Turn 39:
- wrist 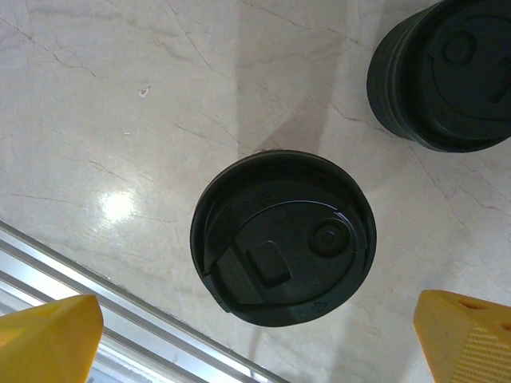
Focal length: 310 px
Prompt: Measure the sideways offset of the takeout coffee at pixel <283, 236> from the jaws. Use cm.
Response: right by 1.2 cm

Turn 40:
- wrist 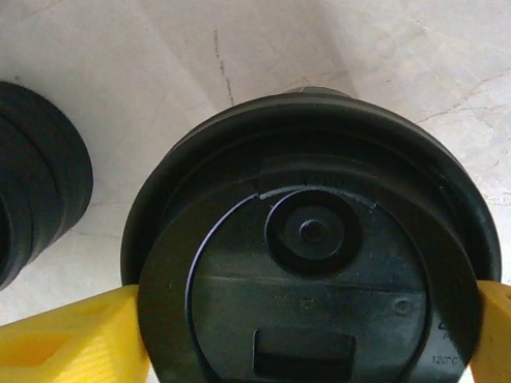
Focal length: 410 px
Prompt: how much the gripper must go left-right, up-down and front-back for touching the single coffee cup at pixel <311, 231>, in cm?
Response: right by 0.1 cm, up by 2.5 cm, back by 0.5 cm

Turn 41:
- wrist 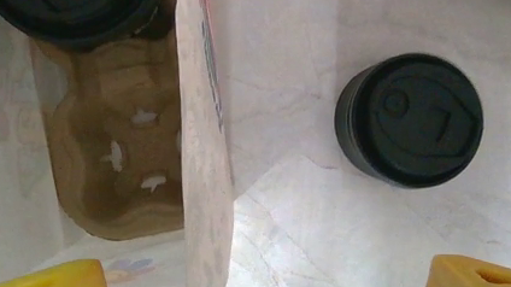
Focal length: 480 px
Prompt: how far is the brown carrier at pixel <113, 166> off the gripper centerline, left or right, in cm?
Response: left by 10.3 cm

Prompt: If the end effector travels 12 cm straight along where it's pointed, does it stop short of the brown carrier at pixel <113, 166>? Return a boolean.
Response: true

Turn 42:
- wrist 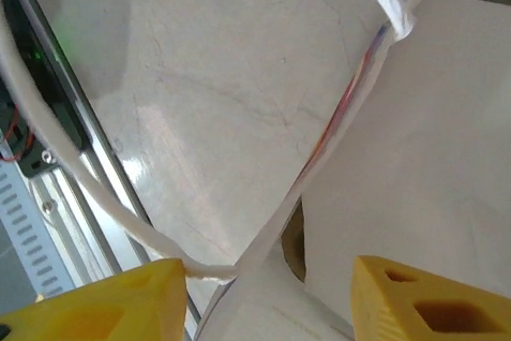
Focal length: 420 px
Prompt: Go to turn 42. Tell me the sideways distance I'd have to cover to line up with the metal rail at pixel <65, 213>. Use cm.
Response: left by 18.6 cm

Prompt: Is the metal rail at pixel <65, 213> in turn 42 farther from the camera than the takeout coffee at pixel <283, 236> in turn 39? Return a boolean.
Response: true

